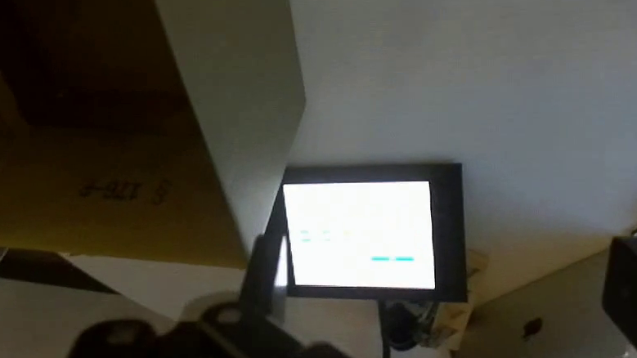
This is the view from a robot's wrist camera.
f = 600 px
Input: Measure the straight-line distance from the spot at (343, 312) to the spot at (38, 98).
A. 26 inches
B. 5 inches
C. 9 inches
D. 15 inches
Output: A.
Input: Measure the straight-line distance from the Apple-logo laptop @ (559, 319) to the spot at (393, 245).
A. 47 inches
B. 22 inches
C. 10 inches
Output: C.
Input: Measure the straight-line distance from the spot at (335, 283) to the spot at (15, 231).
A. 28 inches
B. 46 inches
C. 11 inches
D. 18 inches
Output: D.
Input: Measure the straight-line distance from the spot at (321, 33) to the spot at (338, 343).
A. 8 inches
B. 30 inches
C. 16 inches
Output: B.
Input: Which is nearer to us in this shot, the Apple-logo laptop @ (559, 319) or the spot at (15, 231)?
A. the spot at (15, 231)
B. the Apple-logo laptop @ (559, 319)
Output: A.
